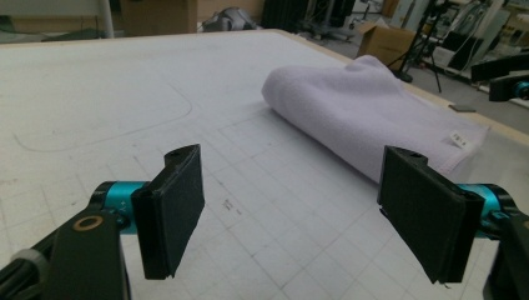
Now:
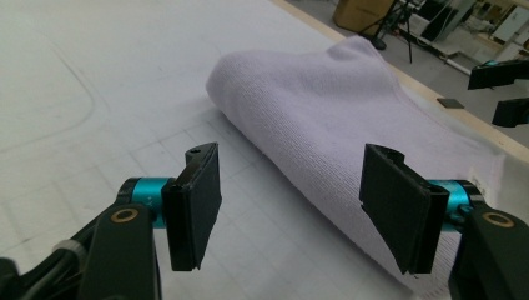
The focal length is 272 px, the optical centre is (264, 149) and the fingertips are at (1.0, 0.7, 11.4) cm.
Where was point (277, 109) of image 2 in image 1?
[310, 97]
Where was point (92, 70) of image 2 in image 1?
[187, 88]
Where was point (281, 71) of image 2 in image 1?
[311, 76]
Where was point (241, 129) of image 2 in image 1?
[286, 116]
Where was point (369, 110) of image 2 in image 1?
[379, 104]
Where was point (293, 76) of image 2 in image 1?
[320, 79]
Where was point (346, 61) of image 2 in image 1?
[358, 71]
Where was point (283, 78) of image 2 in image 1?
[313, 80]
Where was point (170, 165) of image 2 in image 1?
[242, 136]
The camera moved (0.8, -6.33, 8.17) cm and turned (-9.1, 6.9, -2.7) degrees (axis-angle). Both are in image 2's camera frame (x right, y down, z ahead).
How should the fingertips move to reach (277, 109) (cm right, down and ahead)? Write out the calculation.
In image 1: (310, 97)
Lens distortion: small
With the camera's turn undone = (310, 97) rotated by (9.1, -6.9, 2.7) degrees = (282, 53)
Shift in y = 53 - 109 = -56 px
Pixels from centre = 53 - 149 = -96 px
Depth = (focal length × move down - pixels from centre × move ahead) / shift = (272 × (-6.33) - (-96) × 8.17) / (-56) = (-1721.76 - (-784.32)) / (-56) = -937.44 / (-56) = 16.7 cm
Right of the camera = (x - centre x) × depth / focal length = (277 - 264) × 16.7 / 272 = 0.8 cm
Down from the camera = (y - centre y) × depth / focal length = (109 - 149) × 16.7 / 272 = -2.5 cm
From the fingertips = (right, down, depth) - fingertips = (0.8, -2.5, 16.7) - (1.0, 0.7, 11.4) = (-0.2, -3.2, 5.3) cm
Between the fingers? no
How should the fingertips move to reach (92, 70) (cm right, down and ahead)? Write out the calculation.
In image 1: (187, 88)
Lens distortion: small
With the camera's turn undone = (187, 88) rotated by (9.1, -6.9, 2.7) degrees = (149, 32)
Shift in x = 149 - 92 = 57 px
Pixels from centre = 149 - 264 = -115 px
Depth = (focal length × move right - pixels from centre × move ahead) / shift = (272 × 0.8 - (-115) × 8.17) / 57 = (217.6 - (-939.55)) / 57 = 1157.15 / 57 = 20.3 cm
Right of the camera = (x - centre x) × depth / focal length = (92 - 264) × 20.3 / 272 = -12.8 cm
Down from the camera = (y - centre y) × depth / focal length = (70 - 149) × 20.3 / 272 = -5.9 cm
From the fingertips = (right, down, depth) - fingertips = (-12.8, -5.9, 20.3) - (1.0, 0.7, 11.4) = (-13.8, -6.6, 8.9) cm
Between the fingers? no
